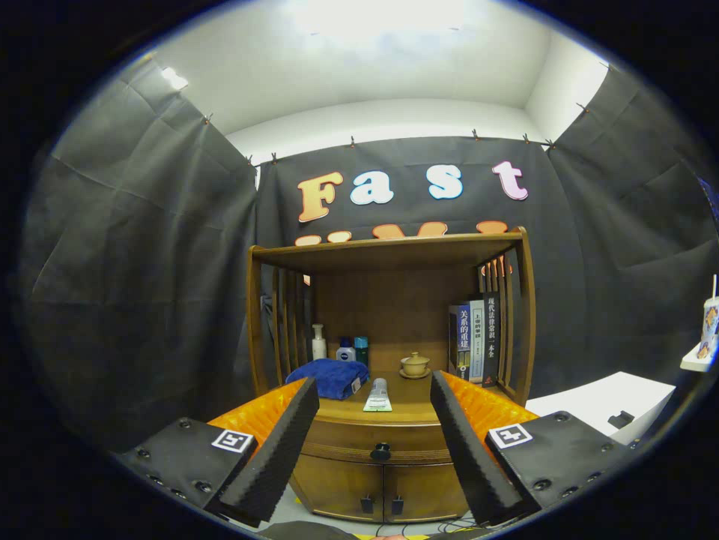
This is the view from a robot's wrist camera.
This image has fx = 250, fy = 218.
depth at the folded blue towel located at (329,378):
55 centimeters
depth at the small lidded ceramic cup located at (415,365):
64 centimeters
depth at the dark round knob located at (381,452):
33 centimeters
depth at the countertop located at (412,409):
44 centimeters
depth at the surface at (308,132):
184 centimeters
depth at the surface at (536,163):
123 centimeters
